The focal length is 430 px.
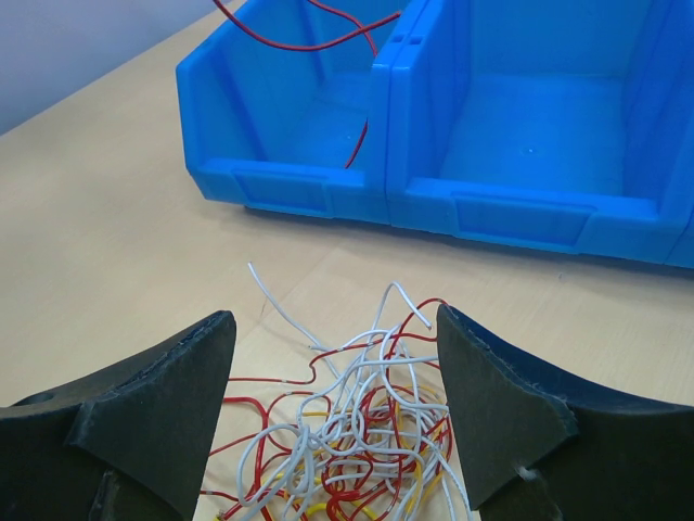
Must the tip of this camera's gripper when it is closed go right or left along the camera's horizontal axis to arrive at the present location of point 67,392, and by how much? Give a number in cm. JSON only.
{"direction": "left", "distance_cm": 4.8}

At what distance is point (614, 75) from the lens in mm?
359

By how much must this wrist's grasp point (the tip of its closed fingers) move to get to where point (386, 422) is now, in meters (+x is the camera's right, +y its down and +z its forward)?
(0.024, 0.063, 0.071)

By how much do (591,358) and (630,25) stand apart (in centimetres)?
27.2

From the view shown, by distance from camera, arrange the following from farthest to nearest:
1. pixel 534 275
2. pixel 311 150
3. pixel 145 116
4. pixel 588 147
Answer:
pixel 145 116 → pixel 311 150 → pixel 588 147 → pixel 534 275

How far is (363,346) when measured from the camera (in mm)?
250

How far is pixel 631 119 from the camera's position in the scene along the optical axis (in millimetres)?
302

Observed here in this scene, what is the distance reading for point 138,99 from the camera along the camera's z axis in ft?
1.720

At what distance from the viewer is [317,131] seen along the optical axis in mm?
396

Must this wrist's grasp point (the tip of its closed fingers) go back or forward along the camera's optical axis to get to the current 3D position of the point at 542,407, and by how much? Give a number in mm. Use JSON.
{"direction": "back", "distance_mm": 80}

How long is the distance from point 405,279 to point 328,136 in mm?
176

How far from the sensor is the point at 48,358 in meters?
0.294

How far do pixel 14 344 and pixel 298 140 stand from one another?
0.901 ft

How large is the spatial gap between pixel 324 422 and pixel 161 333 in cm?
13.6

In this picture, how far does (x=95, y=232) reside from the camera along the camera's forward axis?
37.3 centimetres

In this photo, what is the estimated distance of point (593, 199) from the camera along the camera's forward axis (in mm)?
222

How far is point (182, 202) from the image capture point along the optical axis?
1.230 ft

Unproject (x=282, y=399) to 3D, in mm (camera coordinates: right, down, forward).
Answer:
(-38, 77, 242)

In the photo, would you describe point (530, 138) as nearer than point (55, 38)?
Yes

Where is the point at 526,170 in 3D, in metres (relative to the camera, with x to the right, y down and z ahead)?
(0.132, -0.069, 0.317)

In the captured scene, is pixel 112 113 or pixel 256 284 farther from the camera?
pixel 112 113

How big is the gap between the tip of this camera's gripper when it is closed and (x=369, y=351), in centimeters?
10.1

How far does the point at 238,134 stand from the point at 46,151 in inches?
11.96

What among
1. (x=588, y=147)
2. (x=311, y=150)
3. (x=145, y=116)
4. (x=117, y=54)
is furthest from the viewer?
(x=117, y=54)

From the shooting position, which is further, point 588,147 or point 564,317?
point 588,147

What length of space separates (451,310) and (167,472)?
90mm

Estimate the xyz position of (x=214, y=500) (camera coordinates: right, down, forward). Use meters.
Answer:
(-0.068, 0.120, 0.215)
